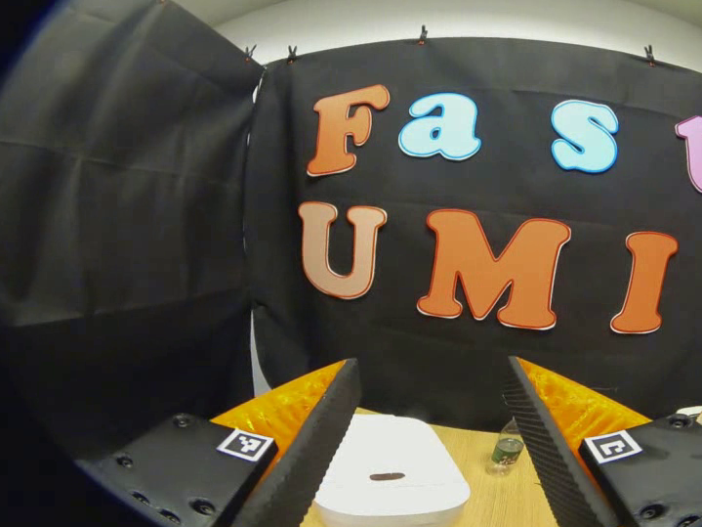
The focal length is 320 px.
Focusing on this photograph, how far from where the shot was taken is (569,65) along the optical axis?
1.741ft

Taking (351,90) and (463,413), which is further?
(351,90)

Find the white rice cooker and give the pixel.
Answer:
(391, 489)

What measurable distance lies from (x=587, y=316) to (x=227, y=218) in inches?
44.85

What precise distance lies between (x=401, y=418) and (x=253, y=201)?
3.026ft

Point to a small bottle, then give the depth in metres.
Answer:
[506,451], 0.492 metres

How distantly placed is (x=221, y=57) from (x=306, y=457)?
50.36 inches

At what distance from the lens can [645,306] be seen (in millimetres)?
499

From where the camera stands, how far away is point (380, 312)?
882 mm

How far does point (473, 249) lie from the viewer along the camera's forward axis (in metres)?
0.721

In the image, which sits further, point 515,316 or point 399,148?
point 399,148

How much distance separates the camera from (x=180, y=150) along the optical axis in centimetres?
80.5

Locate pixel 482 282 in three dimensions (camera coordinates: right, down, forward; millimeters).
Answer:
(320, 56, 716)

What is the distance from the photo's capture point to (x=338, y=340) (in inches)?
38.40

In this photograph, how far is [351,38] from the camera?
900 mm

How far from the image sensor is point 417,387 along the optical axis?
84.2 cm

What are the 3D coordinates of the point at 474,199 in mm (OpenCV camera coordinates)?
(304, -179, 714)

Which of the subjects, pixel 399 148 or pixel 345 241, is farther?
pixel 345 241

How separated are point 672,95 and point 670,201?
0.376 metres
